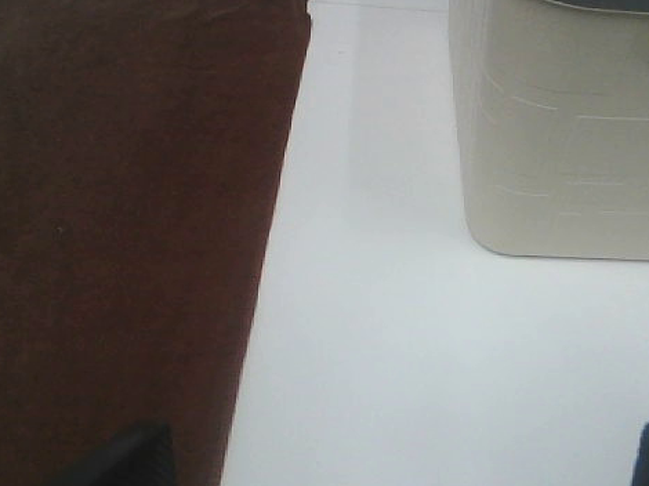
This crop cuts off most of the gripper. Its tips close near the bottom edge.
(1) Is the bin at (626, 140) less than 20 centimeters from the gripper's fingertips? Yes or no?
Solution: no
